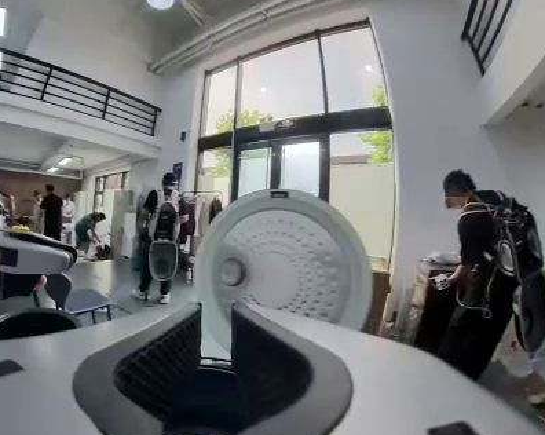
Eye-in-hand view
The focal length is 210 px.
For this image, determine the depth of point (299, 274). A rough figure will do.

0.3 m.

Can you measure point (299, 274) to point (391, 132)? A rough figure will do.

The distance is about 3.1 m.

Has point (259, 147) got more than 4.4 m of space between it and the camera? True or false?

false

Is point (350, 264) further away from the camera than point (384, 317)? True or false?

false

Does point (87, 185) lie farther from the camera than point (391, 132)? True or false?

true

Camera-to-point (335, 116) range? A rough figure will do.

The depth is 2.9 m.

